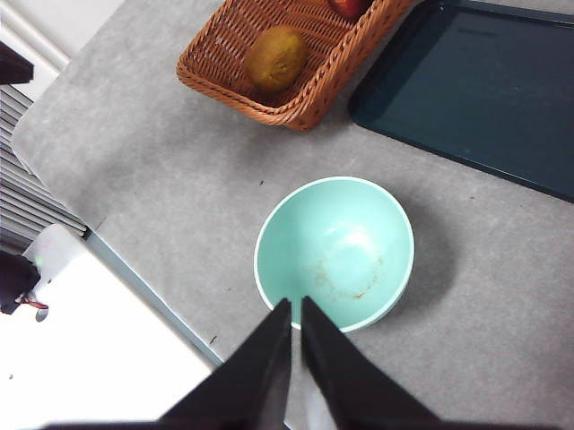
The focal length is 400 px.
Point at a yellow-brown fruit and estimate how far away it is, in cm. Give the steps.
Pixel: (276, 55)
Edge pixels: (254, 88), (297, 29)
Span in the image = √((297 - 254)² + (88 - 29)²) = 73 px
Real span ≈ 7.4 cm
Distance = focal length × real span / span in the image = 400 × 7.4 / 73 = 40.5 cm
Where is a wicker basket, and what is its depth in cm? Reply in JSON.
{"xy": [313, 89], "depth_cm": 35.5}
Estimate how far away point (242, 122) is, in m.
0.46
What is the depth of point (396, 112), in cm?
38.1
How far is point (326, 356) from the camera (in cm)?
8.6
